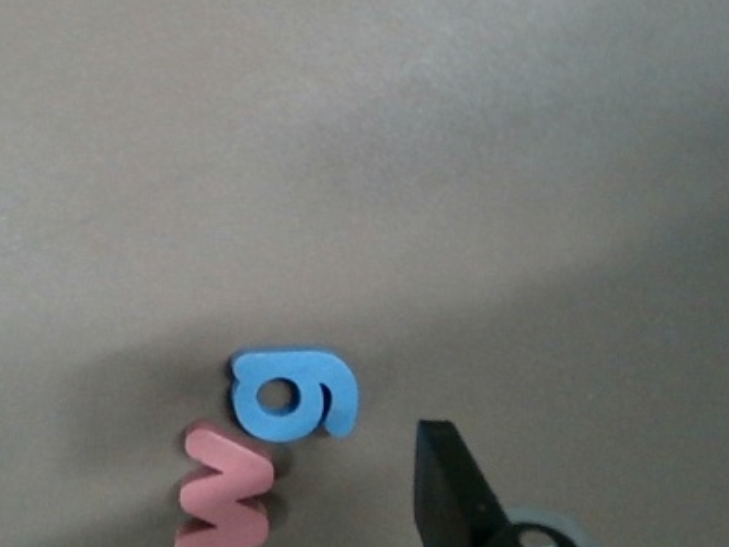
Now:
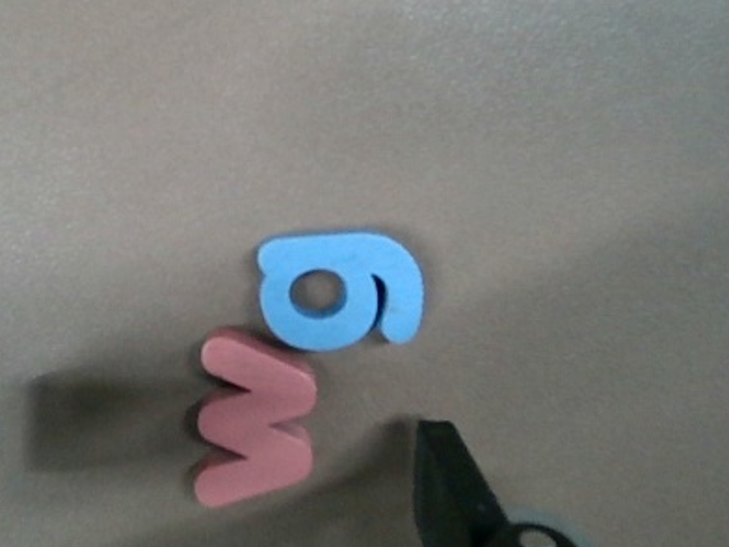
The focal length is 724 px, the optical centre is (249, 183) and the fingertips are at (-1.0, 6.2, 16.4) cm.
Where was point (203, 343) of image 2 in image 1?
[186, 432]
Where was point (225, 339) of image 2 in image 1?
[204, 430]
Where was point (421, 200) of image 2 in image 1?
[359, 319]
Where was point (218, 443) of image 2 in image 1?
[194, 514]
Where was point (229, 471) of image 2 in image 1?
[202, 537]
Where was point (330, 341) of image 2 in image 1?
[286, 434]
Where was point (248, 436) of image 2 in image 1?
[219, 508]
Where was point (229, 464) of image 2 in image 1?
[202, 531]
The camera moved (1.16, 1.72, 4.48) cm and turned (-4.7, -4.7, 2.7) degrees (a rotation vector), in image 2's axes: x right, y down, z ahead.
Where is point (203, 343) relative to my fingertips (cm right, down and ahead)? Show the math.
Match in image 1: (186, 432)
Lens distortion: small
Without the rotation = (186, 432) rotated by (4.7, 4.7, -2.7) degrees = (256, 368)
Parallax in x = 256 - 203 = 53 px
Pixels from centre = 256 - 249 = 7 px
Depth = (focal length × move right - pixels from centre × move ahead) / parallax = (724 × 1.16 - 7 × 4.48) / 53 = (839.84 - 31.36) / 53 = 808.48 / 53 = 15.3 cm
Right of the camera = (x - centre x) × depth / focal length = (203 - 249) × 15.3 / 724 = -1.0 cm
Down from the camera = (y - centre y) × depth / focal length = (343 - 183) × 15.3 / 724 = 3.4 cm
Offset = (right, down, depth) - fingertips = (-1.0, 3.4, 15.3) - (-1.0, 6.2, 16.4) = (0.0, -2.8, -1.1) cm
If I closed now, would that point be between the fingertips? no
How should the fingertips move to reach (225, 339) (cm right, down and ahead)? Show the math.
Match in image 1: (204, 430)
Lens distortion: small
Without the rotation = (204, 430) rotated by (4.7, 4.7, -2.7) degrees = (274, 366)
Parallax in x = 274 - 225 = 49 px
Pixels from centre = 274 - 249 = 25 px
Depth = (focal length × move right - pixels from centre × move ahead) / parallax = (724 × 1.16 - 25 × 4.48) / 49 = (839.84 - 112) / 49 = 727.84 / 49 = 14.9 cm
Right of the camera = (x - centre x) × depth / focal length = (225 - 249) × 14.9 / 724 = -0.5 cm
Down from the camera = (y - centre y) × depth / focal length = (339 - 183) × 14.9 / 724 = 3.2 cm
Offset = (right, down, depth) - fingertips = (-0.5, 3.2, 14.9) - (-1.0, 6.2, 16.4) = (0.5, -3.0, -1.5) cm
If I closed now, would that point be between the fingertips? no
